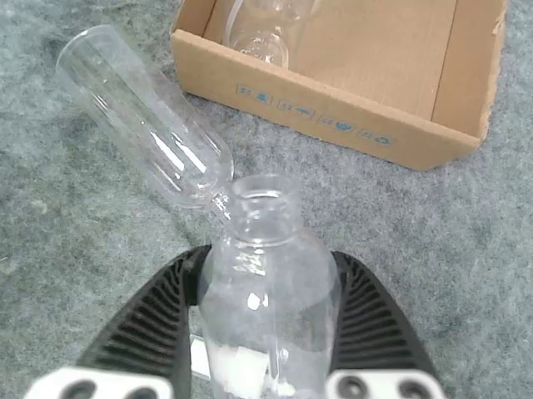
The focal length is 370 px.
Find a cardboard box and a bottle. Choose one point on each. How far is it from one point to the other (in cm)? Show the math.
Cardboard box: pixel (393, 83), depth ~ 23.3 cm
Bottle: pixel (269, 287), depth ~ 11.4 cm
Difference in the image plane ~ 12.4 cm
Depth difference = 23.3 - 11.4 = 11.9 cm
Total distance = sqrt(difference in the image plane**2 + depth difference**2) = sqrt(12.4**2 + 11.9**2) = 17.2 cm
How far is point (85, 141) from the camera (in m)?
0.200
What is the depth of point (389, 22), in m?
0.240
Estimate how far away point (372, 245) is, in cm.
21.5
